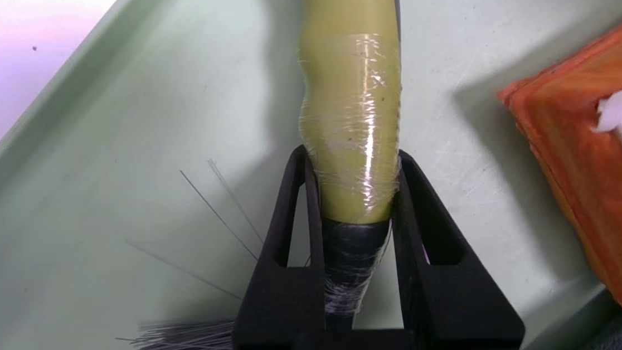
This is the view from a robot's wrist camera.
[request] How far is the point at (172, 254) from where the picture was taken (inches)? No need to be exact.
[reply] 5
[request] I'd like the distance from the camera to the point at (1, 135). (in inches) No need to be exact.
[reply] 5
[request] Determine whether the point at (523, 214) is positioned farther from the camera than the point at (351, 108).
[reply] Yep.
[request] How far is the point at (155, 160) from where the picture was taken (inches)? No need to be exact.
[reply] 5
